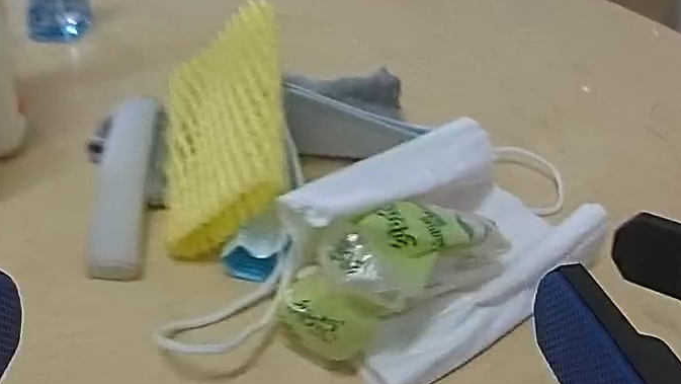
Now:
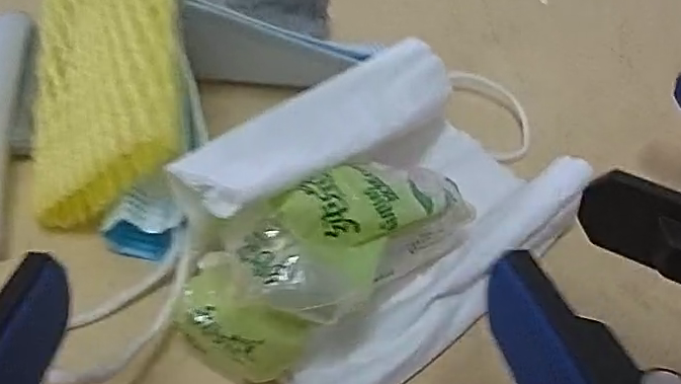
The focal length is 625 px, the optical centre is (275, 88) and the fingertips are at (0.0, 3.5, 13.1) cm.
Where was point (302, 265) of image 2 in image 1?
[374, 262]
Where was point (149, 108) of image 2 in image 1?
[264, 159]
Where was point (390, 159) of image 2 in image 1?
[444, 203]
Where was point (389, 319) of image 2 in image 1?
[441, 322]
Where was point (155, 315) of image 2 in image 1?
[261, 316]
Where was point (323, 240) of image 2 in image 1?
[389, 250]
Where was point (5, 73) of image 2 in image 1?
[140, 143]
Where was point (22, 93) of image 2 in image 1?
[154, 159]
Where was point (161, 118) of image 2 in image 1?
[273, 166]
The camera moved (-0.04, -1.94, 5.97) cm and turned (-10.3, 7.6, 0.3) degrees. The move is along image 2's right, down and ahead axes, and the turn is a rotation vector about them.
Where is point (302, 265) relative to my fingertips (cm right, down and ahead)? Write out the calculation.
Same point in image 1: (374, 262)
Lens distortion: small
With the camera's turn undone = (374, 262) rotated by (10.3, -7.6, -0.3) degrees = (289, 144)
Shift in y = 144 - 265 = -121 px
Pixels from centre = 144 - 88 = 56 px
Depth = (focal length × move down - pixels from centre × move ahead) / shift = (625 × (-1.94) - 56 × 5.97) / (-121) = (-1212.5 - 334.32) / (-121) = -1546.82 / (-121) = 12.8 cm
Right of the camera = (x - centre x) × depth / focal length = (302 - 275) × 12.8 / 625 = 0.6 cm
Down from the camera = (y - centre y) × depth / focal length = (265 - 88) × 12.8 / 625 = 3.6 cm
Offset = (right, down, depth) - fingertips = (0.6, 3.6, 12.8) - (0.0, 3.5, 13.1) = (0.6, 0.1, -0.3) cm
Would the fingertips close on that exact spot? yes
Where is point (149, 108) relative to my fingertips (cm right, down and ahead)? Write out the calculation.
Same point in image 1: (264, 159)
Lens distortion: small
With the camera's turn undone = (264, 159) rotated by (10.3, -7.6, -0.3) degrees = (180, 47)
Shift in y = 47 - 108 = -61 px
Pixels from centre = 47 - 88 = -41 px
Depth = (focal length × move down - pixels from centre × move ahead) / shift = (625 × (-1.94) - (-41) × 5.97) / (-61) = (-1212.5 - (-244.77)) / (-61) = -967.73 / (-61) = 15.9 cm
Right of the camera = (x - centre x) × depth / focal length = (149 - 275) × 15.9 / 625 = -3.2 cm
Down from the camera = (y - centre y) × depth / focal length = (108 - 88) × 15.9 / 625 = 0.5 cm
Offset = (right, down, depth) - fingertips = (-3.2, 0.5, 15.9) - (0.0, 3.5, 13.1) = (-3.2, -3.0, 2.8) cm
Would the fingertips close on that exact spot? no
